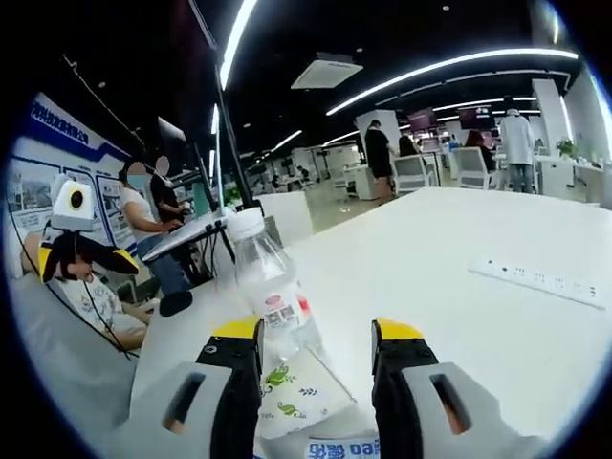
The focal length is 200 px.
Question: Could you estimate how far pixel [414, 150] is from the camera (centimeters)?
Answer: About 219.9cm.

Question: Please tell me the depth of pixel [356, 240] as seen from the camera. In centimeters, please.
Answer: About 50.5cm.

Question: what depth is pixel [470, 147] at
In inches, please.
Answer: About 64.5in.

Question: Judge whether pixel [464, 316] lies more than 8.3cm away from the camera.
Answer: Yes.

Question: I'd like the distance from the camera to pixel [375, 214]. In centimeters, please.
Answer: About 67.2cm.

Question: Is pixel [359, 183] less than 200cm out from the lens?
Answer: No.

